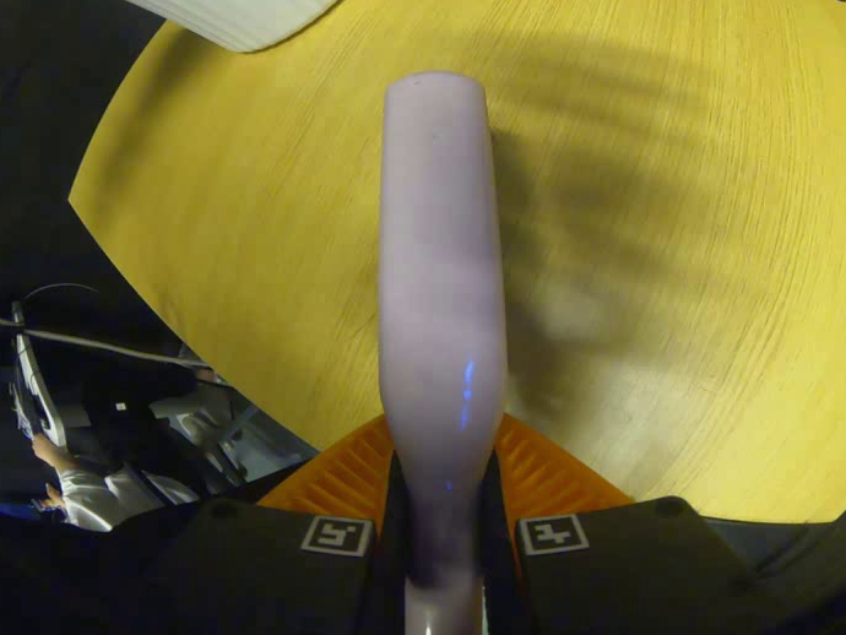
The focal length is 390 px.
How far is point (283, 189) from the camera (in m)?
0.250
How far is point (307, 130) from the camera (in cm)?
24.8
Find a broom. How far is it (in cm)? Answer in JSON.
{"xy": [439, 266], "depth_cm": 10.0}
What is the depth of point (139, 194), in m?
0.320
